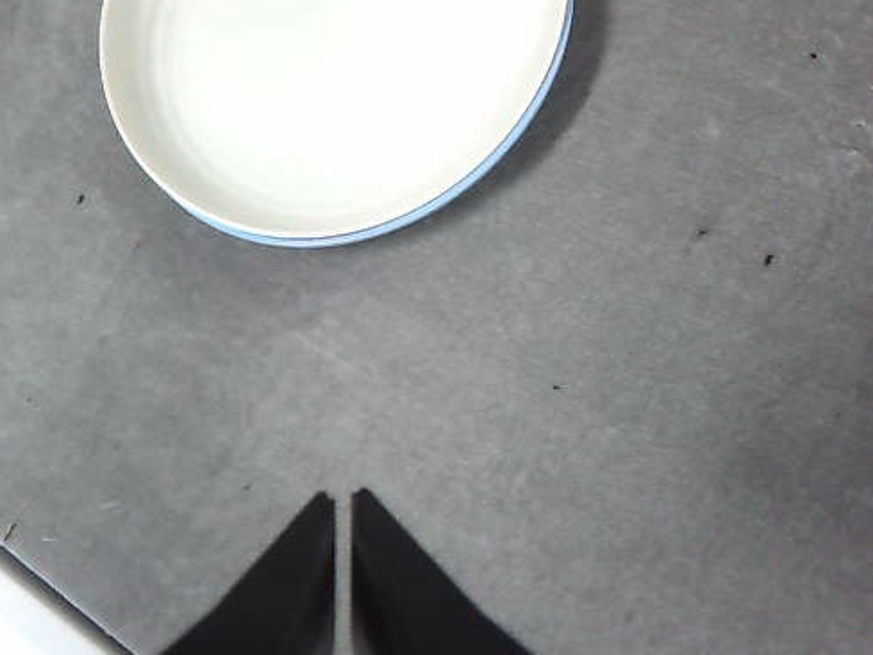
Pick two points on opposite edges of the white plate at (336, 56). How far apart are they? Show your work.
Physical size ≈ 19.8 cm
Opposite edges: (100, 73), (556, 73)
Size in the image = 556 - 100 = 456 px
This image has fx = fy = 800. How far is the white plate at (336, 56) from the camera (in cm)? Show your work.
Depth = focal length * physical size / size in the image = 800 * 19.8 / 456 = 34.7 cm
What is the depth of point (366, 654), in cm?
10.5
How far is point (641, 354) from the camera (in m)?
0.29
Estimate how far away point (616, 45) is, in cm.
32.8
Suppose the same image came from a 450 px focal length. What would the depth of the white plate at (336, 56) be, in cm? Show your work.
Depth = focal length * physical size / size in the image = 450 * 19.8 / 456 = 19.5 cm
